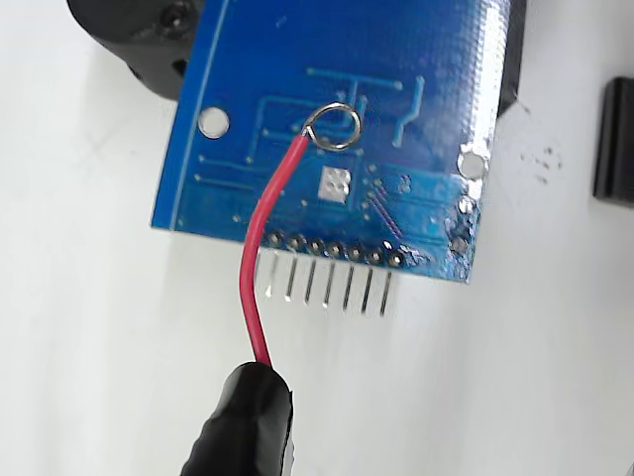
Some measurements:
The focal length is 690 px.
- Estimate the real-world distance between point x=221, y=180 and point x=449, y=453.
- approximately 146 millimetres
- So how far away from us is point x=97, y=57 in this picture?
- approximately 278 millimetres
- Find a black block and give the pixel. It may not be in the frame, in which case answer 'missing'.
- x=614, y=139
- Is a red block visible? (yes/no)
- no
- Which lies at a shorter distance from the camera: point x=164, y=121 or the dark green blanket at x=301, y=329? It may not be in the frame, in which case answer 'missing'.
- missing
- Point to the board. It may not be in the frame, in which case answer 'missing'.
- x=396, y=80
